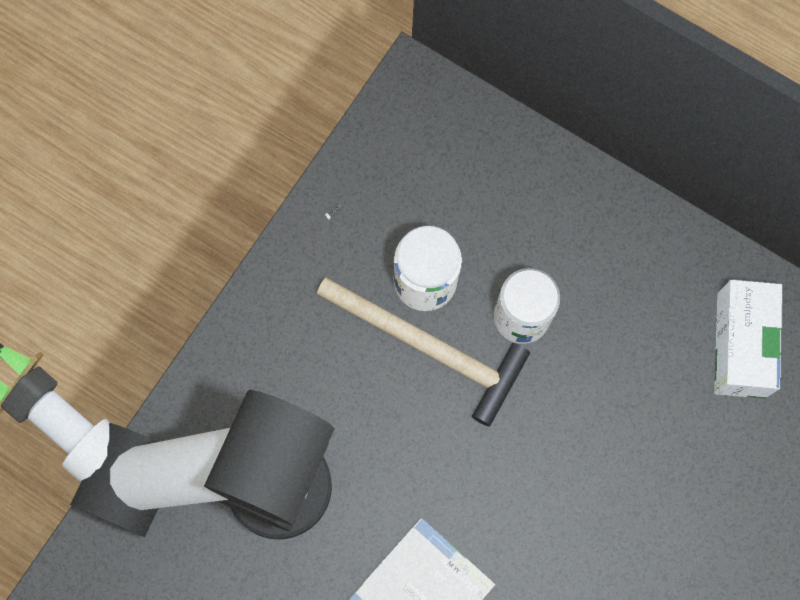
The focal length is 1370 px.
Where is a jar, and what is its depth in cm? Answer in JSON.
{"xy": [426, 268], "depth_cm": 168.7}
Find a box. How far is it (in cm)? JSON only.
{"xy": [748, 339], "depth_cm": 172.5}
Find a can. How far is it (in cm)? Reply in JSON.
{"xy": [526, 305], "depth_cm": 169.2}
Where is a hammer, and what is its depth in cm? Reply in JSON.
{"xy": [437, 349], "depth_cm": 176.3}
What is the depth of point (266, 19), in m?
2.750
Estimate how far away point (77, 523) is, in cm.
172.6
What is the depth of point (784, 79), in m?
1.563
